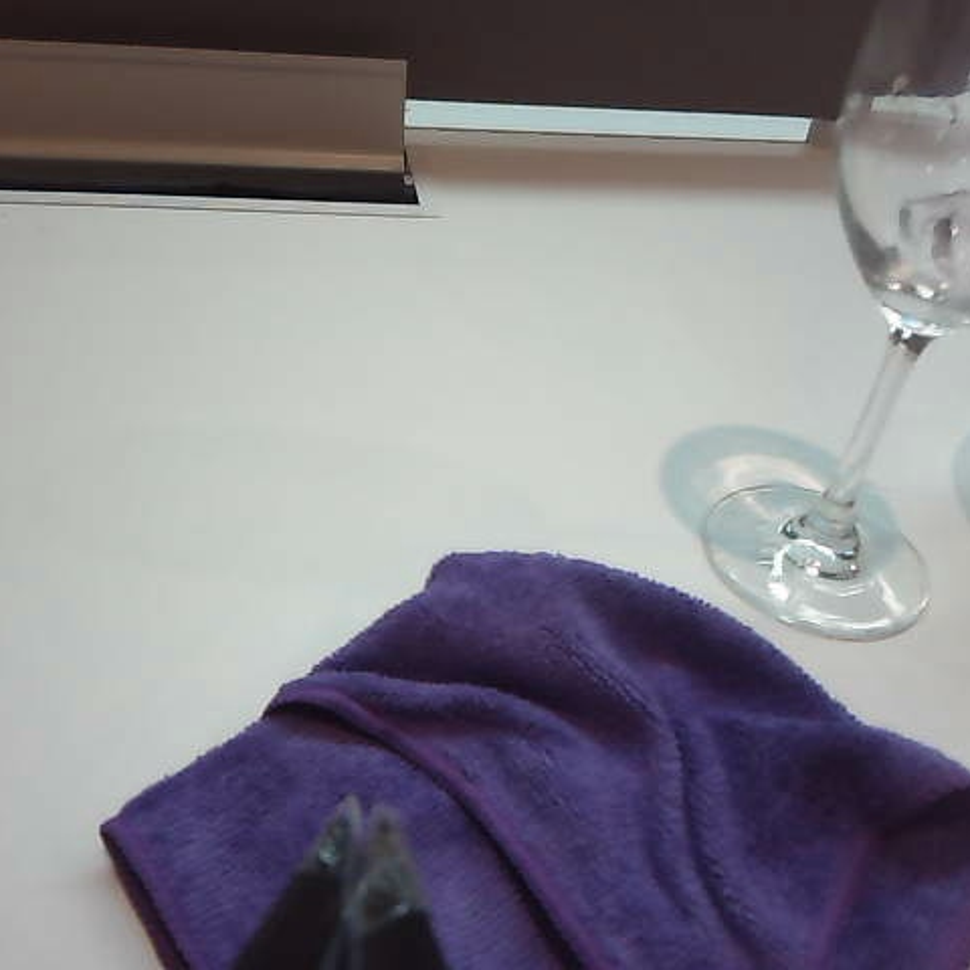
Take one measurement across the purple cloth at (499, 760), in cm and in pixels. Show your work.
Actual span: about 17.2 cm
Edges: (195, 760), (952, 760)
Span in pixels = 952 - 195 = 757 px
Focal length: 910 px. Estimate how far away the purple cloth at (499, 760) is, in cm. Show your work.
Depth = focal length * actual span / span in pixels = 910 * 17.2 / 757 = 20.7 cm
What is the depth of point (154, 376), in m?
0.358
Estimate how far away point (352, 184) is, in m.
0.526
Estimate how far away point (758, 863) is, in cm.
20.6
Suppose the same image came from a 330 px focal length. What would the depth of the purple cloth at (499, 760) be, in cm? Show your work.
Depth = focal length * actual span / span in pixels = 330 * 17.2 / 757 = 7.5 cm
